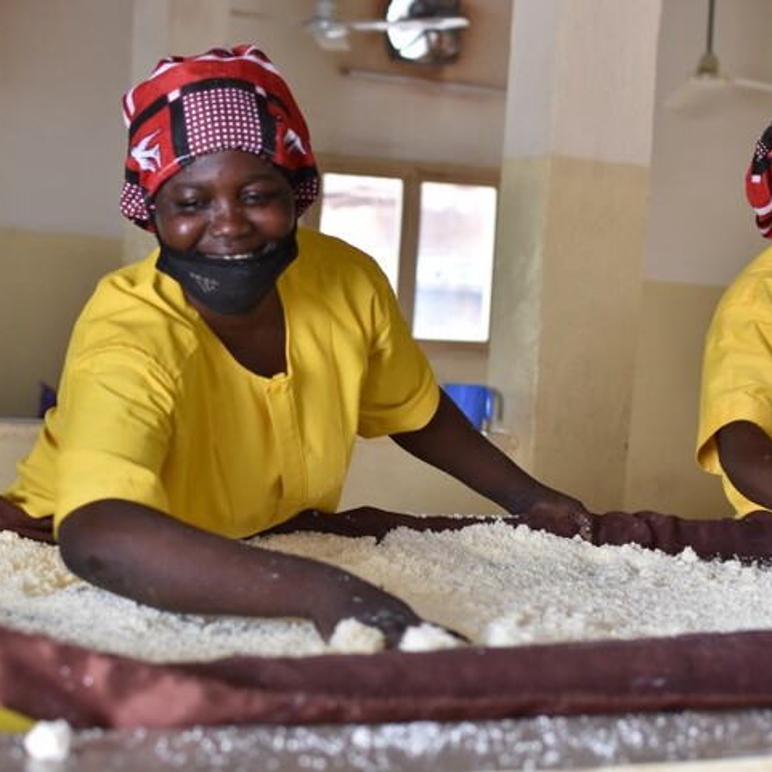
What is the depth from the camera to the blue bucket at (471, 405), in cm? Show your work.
Opposite edges: (447, 383), (489, 432)
Real size across the view ≈ 21.6 cm
Size in the image = √((489 − 447)² + (432 − 383)²) = 65 px
Focal length ≈ 1360 px
Distance = focal length × real size ÷ size in the image = 1360 × 21.6 ÷ 65 = 451.9 cm
